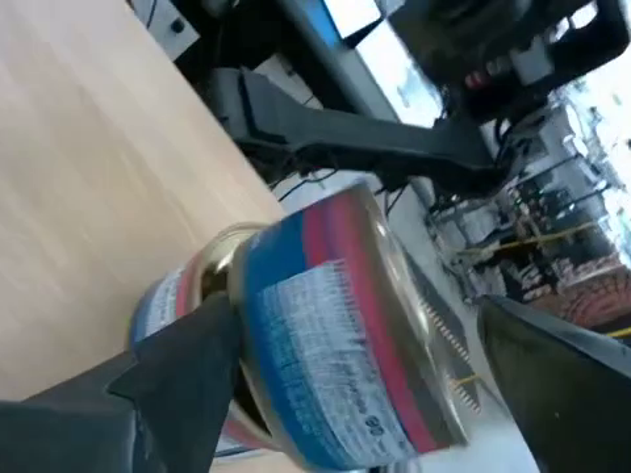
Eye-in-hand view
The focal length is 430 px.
[request] Give me the range from the camera to the point at (200, 61).
[A] 22.6 inches
[B] 16.1 inches
[reply] [A]
[request] Determine the distance from the point at (207, 360) to the point at (555, 222).
[A] 725.9 inches
[B] 449.1 inches
[C] 171.8 inches
[D] 277.8 inches
[reply] [C]
[request] Let me know the depth of the point at (104, 241).
[A] 13.4 inches
[B] 6.3 inches
[reply] [B]
[request] Tell me the distance from the camera to the point at (531, 401).
[A] 6.3 inches
[B] 3.3 inches
[reply] [B]
[request] Is the point at (207, 360) further back in the scene than the point at (555, 222)?
[A] No
[B] Yes
[reply] [A]
